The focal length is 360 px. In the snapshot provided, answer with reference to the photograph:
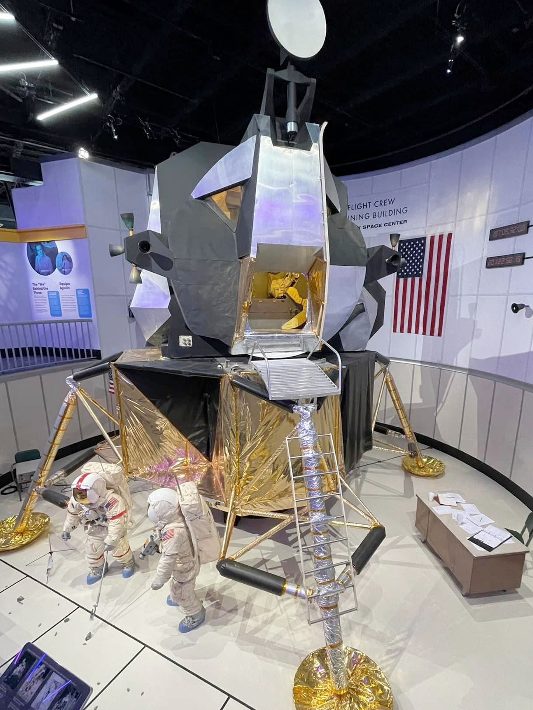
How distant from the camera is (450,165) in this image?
6421mm

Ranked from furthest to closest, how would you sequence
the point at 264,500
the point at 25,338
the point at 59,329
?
the point at 59,329
the point at 25,338
the point at 264,500

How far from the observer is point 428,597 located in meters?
3.38

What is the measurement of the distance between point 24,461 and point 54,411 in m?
1.44

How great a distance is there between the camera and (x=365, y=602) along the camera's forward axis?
3.40 m

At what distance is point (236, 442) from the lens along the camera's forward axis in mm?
3683

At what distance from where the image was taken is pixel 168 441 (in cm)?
426

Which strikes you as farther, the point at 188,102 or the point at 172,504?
the point at 188,102

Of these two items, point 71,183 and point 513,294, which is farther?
point 71,183

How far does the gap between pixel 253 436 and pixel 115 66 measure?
510 cm

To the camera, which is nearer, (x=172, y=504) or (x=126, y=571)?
(x=172, y=504)

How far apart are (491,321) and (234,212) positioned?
446 cm

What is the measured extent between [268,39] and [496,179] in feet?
12.7

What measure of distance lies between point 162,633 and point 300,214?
166 inches

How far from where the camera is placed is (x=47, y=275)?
8526mm

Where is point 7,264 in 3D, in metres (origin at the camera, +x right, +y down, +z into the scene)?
(-5.85, -1.96, 8.84)

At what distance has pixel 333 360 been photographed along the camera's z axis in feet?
13.6

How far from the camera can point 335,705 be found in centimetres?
232

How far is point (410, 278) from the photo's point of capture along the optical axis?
720cm

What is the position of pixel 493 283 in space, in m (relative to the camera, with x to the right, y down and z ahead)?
(3.74, -1.13, 5.78)

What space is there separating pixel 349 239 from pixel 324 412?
7.14ft

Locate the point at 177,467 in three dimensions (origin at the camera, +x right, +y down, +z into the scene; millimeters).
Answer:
(-1051, 1372, 4250)

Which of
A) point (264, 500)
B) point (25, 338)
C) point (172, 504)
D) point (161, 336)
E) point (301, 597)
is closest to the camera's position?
point (301, 597)
